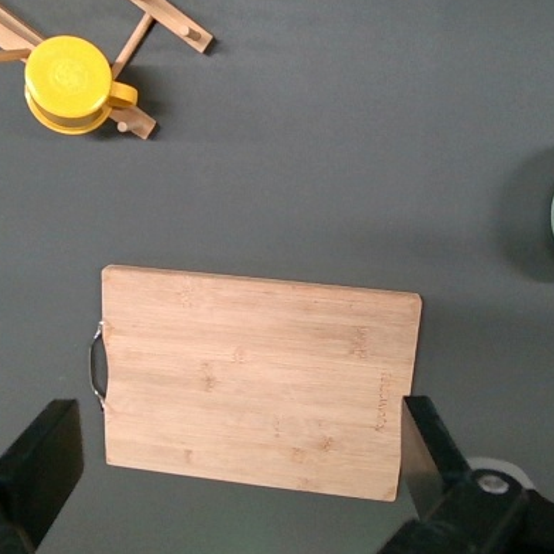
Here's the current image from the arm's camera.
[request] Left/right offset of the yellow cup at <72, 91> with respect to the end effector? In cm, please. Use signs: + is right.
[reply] -15.5
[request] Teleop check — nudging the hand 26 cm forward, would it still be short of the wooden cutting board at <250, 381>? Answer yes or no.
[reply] yes
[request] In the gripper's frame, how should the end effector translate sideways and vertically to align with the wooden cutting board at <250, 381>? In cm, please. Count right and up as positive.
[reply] -2.0, -13.9
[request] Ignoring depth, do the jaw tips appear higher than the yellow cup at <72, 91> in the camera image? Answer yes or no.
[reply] no
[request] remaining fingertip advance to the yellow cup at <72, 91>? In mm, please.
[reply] 291
